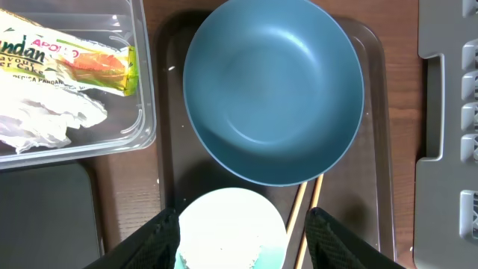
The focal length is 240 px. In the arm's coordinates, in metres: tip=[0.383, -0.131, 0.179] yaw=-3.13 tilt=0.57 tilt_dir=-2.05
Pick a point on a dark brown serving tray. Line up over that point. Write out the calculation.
Dark brown serving tray: at (355, 195)
Where the gripper would land: (192, 171)
Error right in the picture ≈ 0.220 m
Error up in the picture ≈ -0.039 m
Picture right, in the arm's axes = (cos(yaw), sin(yaw)) = (cos(-3.13), sin(-3.13)) = (-1.000, -0.012)
Picture up, in the arm's axes = (-sin(yaw), cos(yaw)) = (0.012, -1.000)
Move = error right × picture right + error up × picture up = 0.220 × (-1.000, -0.012) + (-0.039) × (0.012, -1.000) = (-0.220, 0.036) m
New position = tip + move = (0.383, -0.131) + (-0.220, 0.036) = (0.163, -0.095) m
Length of the move = √((-0.220)² + 0.036²) = 0.223 m
Already lined up (within 0.02 m)? 0.223 ≥ 0.02, so no
